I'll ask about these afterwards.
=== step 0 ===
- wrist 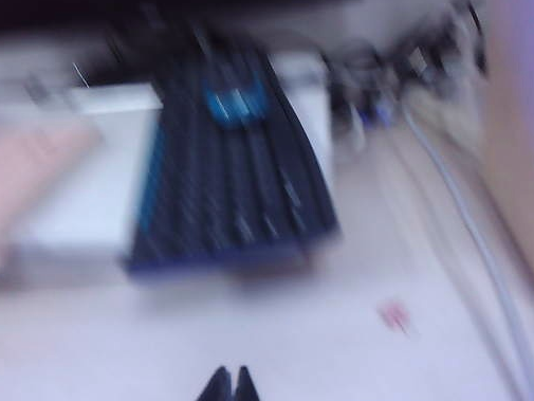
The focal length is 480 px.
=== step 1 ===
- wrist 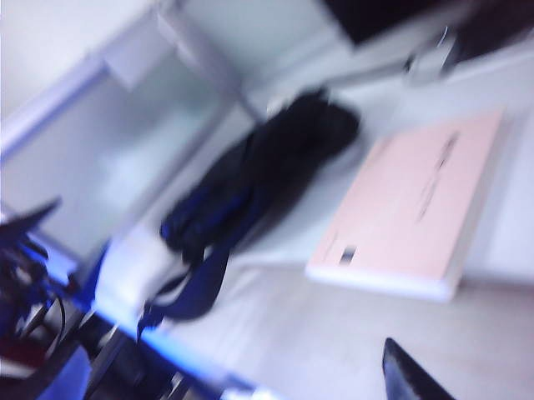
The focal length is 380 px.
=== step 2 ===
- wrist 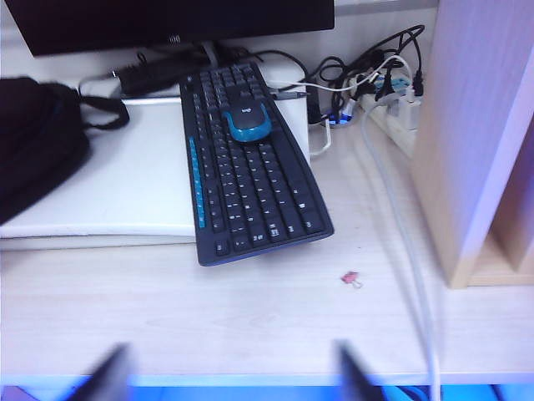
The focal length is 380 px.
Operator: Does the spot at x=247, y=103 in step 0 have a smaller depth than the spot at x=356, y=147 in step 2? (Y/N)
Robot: Y
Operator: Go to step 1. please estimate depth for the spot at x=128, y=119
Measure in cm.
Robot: 87.3 cm
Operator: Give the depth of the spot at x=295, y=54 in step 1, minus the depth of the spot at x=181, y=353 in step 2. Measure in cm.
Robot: 45.3 cm
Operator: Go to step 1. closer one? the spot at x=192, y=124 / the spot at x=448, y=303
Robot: the spot at x=448, y=303
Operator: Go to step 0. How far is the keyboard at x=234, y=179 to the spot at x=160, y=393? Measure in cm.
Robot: 15.8 cm
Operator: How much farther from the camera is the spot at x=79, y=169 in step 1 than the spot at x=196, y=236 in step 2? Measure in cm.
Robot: 39.8 cm
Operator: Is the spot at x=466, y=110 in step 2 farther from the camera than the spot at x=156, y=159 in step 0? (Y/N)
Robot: N
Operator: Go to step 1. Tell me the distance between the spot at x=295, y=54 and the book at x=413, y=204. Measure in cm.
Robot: 57.1 cm
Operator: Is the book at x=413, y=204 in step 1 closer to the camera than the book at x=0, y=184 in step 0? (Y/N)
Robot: Y
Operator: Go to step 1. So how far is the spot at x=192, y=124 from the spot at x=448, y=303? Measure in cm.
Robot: 77.1 cm
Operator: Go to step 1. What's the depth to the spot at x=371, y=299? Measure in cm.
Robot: 42.5 cm
